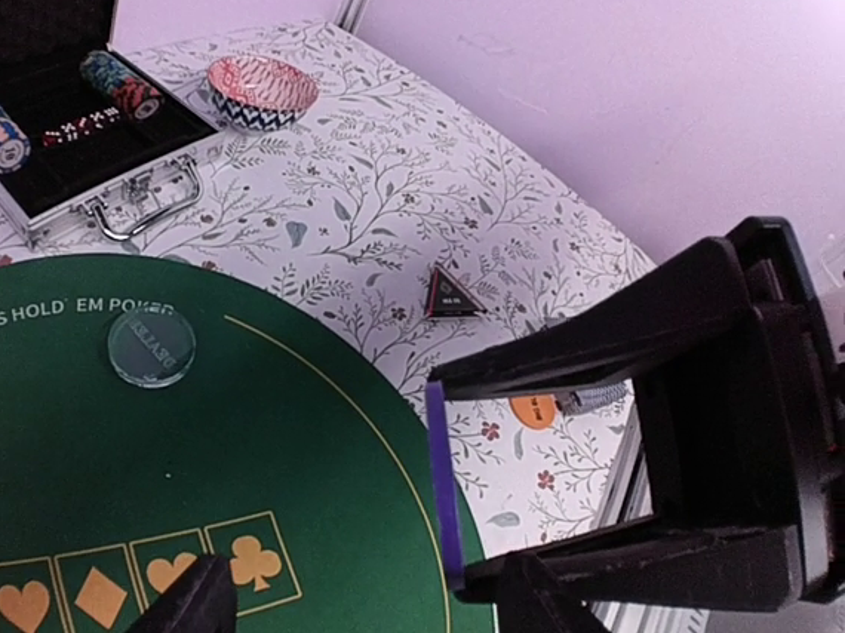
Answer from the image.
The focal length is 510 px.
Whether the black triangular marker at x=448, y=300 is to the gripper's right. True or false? True.
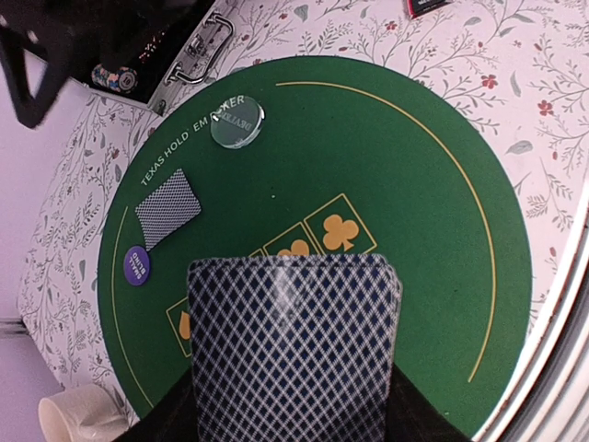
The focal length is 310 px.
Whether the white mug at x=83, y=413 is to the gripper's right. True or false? False.
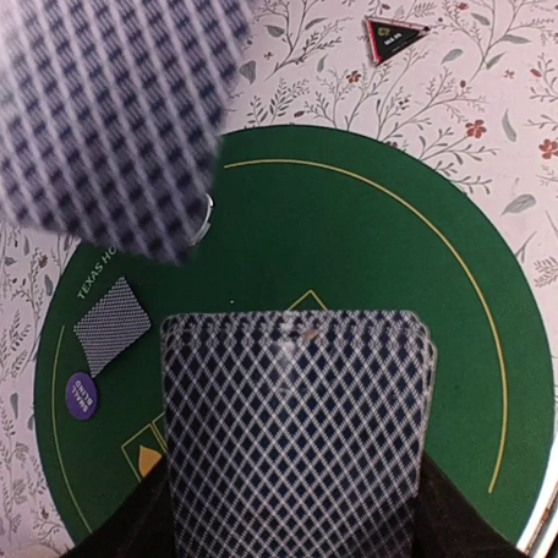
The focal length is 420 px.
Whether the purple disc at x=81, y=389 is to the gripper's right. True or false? False.
